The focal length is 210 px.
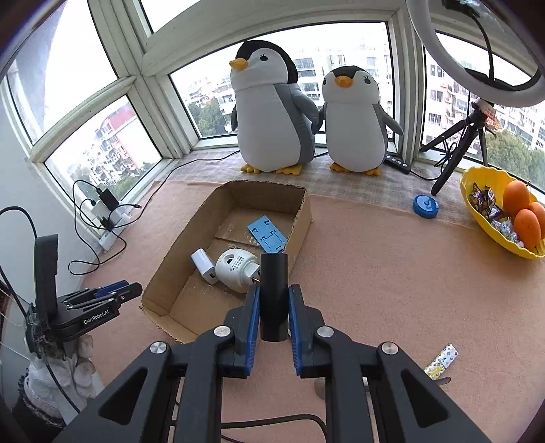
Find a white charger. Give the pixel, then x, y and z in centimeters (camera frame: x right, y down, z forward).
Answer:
(204, 266), at (-9.8, 4.3, 28.9)

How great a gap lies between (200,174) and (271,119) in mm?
282

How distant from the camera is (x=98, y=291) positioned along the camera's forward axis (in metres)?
0.20

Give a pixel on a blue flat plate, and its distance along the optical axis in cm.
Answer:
(268,234), 32.6 cm

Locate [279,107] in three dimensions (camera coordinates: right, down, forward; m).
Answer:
(0.011, -0.243, 0.343)

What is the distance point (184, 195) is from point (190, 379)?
51.6cm

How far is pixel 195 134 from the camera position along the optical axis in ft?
2.14

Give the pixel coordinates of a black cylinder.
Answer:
(273, 296)

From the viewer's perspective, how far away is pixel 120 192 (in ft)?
1.84

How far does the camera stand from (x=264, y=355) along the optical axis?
23.0 cm

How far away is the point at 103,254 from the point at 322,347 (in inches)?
25.03

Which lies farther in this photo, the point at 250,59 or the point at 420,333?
the point at 250,59

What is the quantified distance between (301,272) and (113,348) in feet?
1.25

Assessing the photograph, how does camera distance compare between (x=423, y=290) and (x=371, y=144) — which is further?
(x=371, y=144)

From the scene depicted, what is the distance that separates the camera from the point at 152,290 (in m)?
0.27

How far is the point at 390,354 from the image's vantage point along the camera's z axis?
0.196 feet

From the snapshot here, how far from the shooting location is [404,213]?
300 mm

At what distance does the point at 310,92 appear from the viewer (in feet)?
1.26

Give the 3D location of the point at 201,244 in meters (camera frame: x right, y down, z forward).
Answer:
(-0.122, 0.012, 0.345)

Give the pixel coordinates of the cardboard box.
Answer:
(164, 269)
